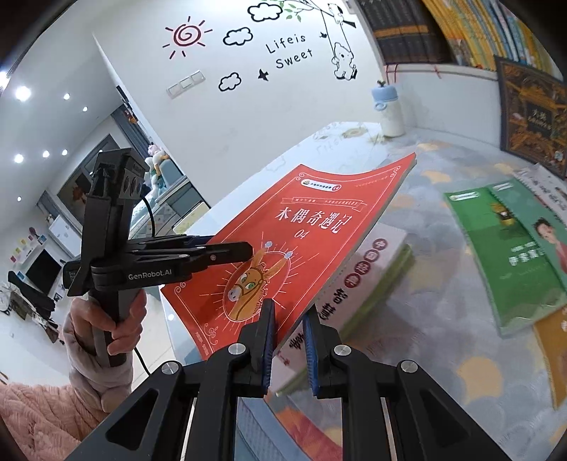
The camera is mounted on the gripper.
Kindly provide the distance between the patterned cloth seen at x=442, y=283 and the white book seen at x=358, y=283. Roughly is fine. Tell me briefly. Answer: Close to 4 in.
Can you measure pixel x=388, y=180 to pixel x=359, y=193? Roughly is fine. Tell me briefly. Answer: ~1 in
Camera-to-white book seen at x=358, y=283 range? Roughly is fine. Tell me briefly. Answer: Depth: 8 in.
Next: pixel x=175, y=81 or pixel x=282, y=109, which is closer to the camera? Tell me briefly. Answer: Going with pixel x=175, y=81.
Which object has the greater depth, pixel x=388, y=180 or the patterned cloth seen at x=442, y=283? Tell me briefly. Answer: It's the patterned cloth seen at x=442, y=283.
Camera distance of pixel x=364, y=75? Roughly is fine. Tell me briefly. Answer: About 64 in from the camera.
